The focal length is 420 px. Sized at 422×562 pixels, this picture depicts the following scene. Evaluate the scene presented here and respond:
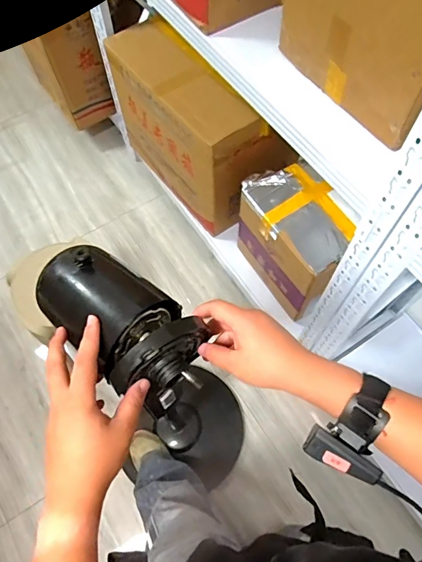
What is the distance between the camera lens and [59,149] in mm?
1903

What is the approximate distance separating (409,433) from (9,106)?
226.0cm

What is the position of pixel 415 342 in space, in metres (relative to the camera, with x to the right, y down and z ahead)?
(0.661, 0.200, 1.365)

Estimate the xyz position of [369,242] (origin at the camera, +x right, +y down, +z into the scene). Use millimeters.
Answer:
(273, -66, 727)

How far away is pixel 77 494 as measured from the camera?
33.8cm

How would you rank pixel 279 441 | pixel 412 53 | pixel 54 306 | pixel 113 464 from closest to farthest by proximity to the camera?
pixel 113 464 < pixel 54 306 < pixel 412 53 < pixel 279 441

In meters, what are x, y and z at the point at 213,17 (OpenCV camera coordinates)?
(0.005, -0.511, 0.817)

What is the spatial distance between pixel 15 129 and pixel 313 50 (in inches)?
67.52

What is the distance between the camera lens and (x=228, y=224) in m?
1.395

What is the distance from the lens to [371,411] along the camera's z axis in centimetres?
37.7

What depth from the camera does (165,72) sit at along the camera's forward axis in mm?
1270

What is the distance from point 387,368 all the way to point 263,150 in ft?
2.786

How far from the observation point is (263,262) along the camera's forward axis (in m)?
1.344

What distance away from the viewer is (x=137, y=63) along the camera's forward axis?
4.201 ft

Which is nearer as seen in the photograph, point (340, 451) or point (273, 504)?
point (340, 451)

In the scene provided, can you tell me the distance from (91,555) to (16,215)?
168.6 centimetres

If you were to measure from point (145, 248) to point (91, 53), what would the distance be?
2.431 ft

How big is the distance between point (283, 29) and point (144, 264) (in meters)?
0.954

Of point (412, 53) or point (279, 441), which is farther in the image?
point (279, 441)

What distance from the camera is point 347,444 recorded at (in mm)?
398

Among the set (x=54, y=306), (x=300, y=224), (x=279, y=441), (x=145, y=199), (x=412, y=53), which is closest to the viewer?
(x=54, y=306)

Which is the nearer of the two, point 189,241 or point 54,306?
point 54,306

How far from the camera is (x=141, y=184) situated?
5.774 feet
